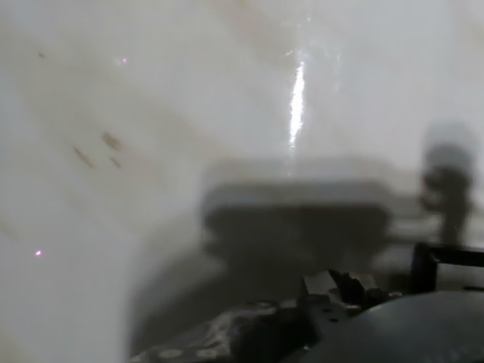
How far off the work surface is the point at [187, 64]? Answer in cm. Around 0 centimetres
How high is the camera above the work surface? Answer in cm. Around 23 centimetres
